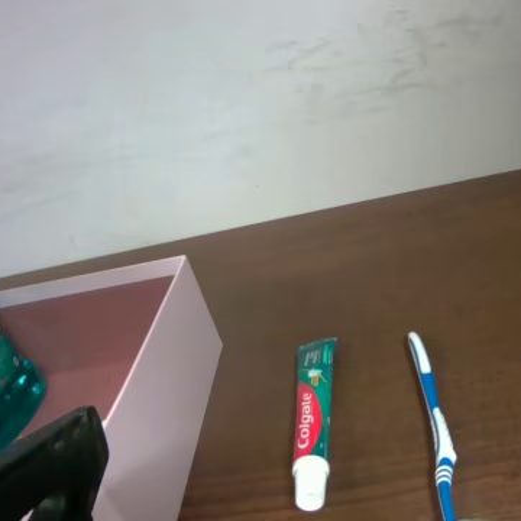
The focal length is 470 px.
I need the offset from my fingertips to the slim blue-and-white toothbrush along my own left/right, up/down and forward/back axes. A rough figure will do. 63 millimeters to the right, 136 millimeters down and 121 millimeters forward in the gripper frame.
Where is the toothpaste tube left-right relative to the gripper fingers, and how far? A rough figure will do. About 12 millimeters to the left.
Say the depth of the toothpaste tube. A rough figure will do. It's 359 millimeters away.
